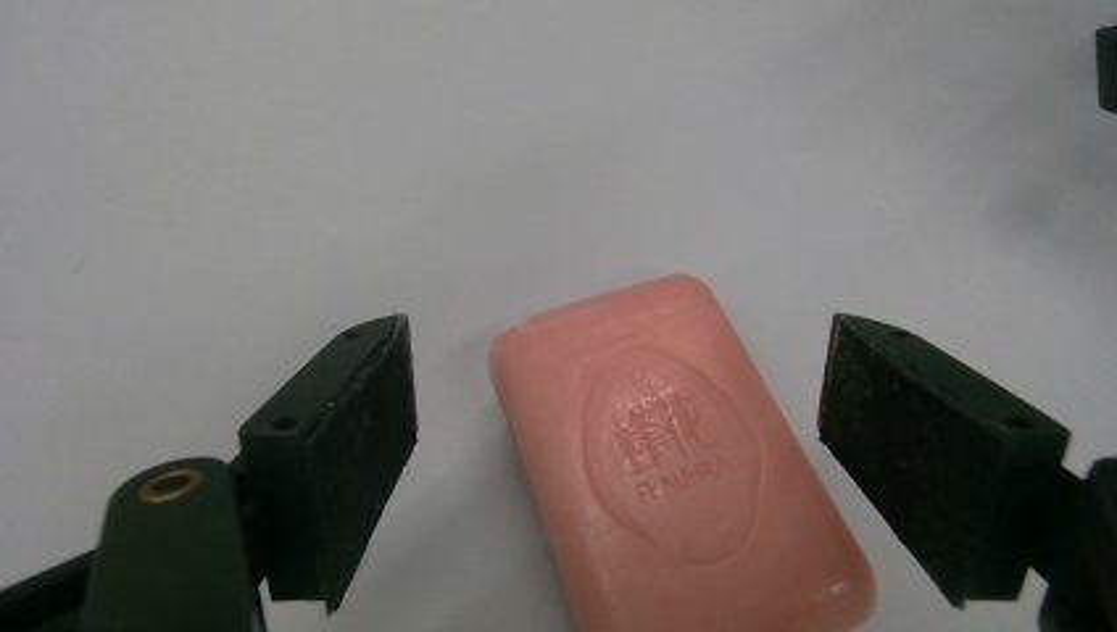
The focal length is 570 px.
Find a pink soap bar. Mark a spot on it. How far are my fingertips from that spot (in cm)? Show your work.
Where the fingertips would meet: at (607, 354), depth ≈ 11.4 cm
Pink soap bar: at (699, 538), depth ≈ 10.0 cm
Ahead = object depth - fingertip depth = 10.0 - 11.4 = -1.4 cm
Right of the fingertips ≈ 1.5 cm
Down from the fingertips ≈ 3.1 cm
Total distance = √(ahead² + right² + down²) = √((-1.4)² + 1.5² + 3.1²) = 3.7 cm
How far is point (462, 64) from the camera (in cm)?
20.9
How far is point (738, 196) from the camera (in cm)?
17.7
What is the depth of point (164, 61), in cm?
21.1
